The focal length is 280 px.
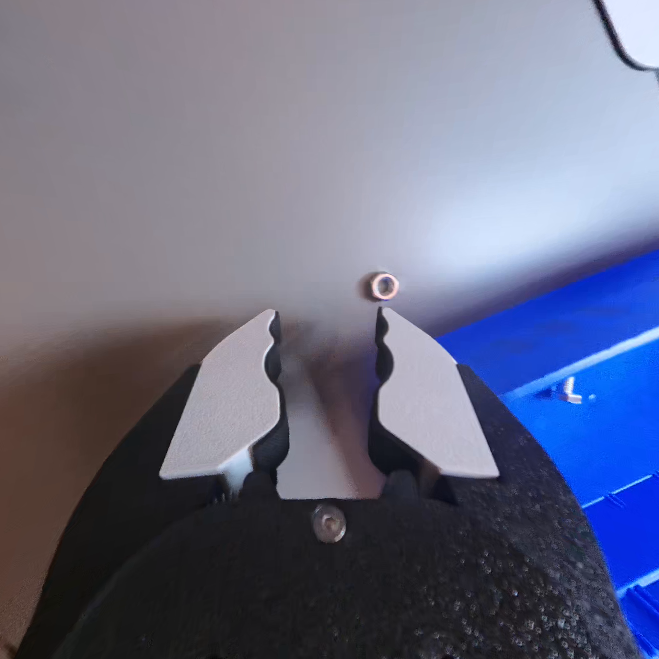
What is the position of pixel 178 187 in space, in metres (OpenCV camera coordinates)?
(-0.085, -0.080, 0.156)

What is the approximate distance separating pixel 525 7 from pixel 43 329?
33.6 centimetres

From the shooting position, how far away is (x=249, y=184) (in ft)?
0.53

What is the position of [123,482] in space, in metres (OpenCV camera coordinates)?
(-0.044, 0.033, 0.060)

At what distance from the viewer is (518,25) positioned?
16.3 cm

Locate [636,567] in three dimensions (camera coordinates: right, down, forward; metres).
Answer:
(0.209, 0.162, 0.188)

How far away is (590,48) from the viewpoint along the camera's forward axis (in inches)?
6.72

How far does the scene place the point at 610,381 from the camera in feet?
0.70

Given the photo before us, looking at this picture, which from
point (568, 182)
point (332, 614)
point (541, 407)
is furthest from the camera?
point (541, 407)

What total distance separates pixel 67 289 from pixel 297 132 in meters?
0.16

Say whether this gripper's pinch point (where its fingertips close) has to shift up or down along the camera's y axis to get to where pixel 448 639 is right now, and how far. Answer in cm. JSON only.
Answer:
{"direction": "down", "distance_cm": 5.1}

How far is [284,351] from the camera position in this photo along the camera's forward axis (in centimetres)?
17.9

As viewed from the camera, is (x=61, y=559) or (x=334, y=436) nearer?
(x=61, y=559)

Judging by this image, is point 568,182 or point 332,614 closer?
point 332,614

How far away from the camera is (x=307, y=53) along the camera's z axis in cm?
15.2

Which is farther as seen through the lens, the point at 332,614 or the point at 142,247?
the point at 142,247

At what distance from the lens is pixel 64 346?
0.16 meters

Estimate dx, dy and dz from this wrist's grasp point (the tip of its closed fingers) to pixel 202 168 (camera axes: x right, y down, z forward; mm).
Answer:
(-71, -83, 11)

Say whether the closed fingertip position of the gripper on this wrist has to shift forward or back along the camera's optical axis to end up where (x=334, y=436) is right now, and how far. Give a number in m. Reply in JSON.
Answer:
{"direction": "forward", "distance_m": 0.050}

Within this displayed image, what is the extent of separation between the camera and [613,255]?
198 millimetres

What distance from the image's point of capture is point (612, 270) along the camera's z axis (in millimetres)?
192

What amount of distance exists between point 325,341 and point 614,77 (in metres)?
0.25

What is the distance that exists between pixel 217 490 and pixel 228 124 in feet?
0.58

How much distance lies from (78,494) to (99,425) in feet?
0.16

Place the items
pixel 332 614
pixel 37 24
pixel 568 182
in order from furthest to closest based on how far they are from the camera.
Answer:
1. pixel 568 182
2. pixel 37 24
3. pixel 332 614

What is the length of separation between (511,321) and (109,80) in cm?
25.7

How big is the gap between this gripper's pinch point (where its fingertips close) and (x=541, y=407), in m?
0.19
